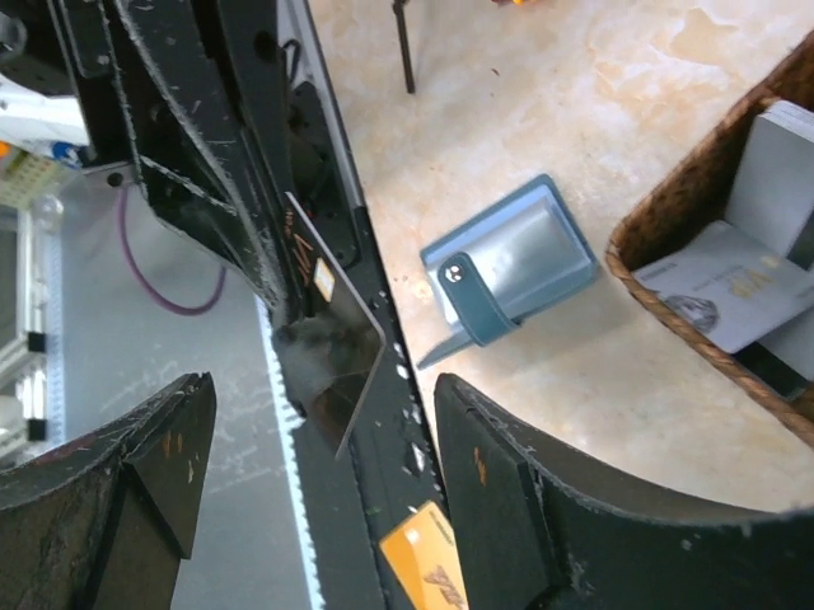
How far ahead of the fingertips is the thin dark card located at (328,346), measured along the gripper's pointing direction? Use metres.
0.018 metres
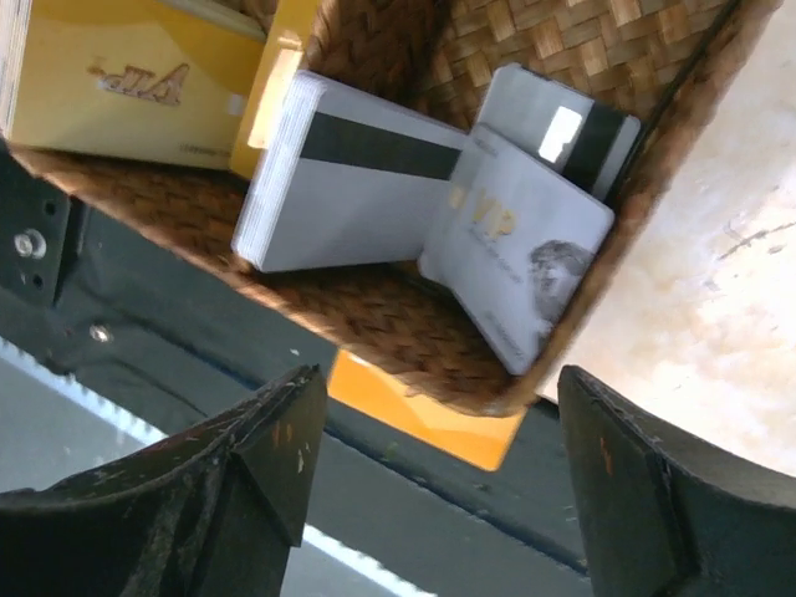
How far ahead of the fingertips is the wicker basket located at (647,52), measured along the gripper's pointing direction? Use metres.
0.107 metres
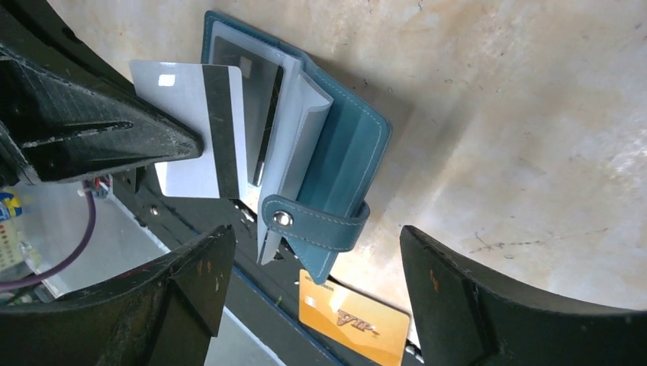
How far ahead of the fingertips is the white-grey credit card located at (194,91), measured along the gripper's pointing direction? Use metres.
0.066 metres
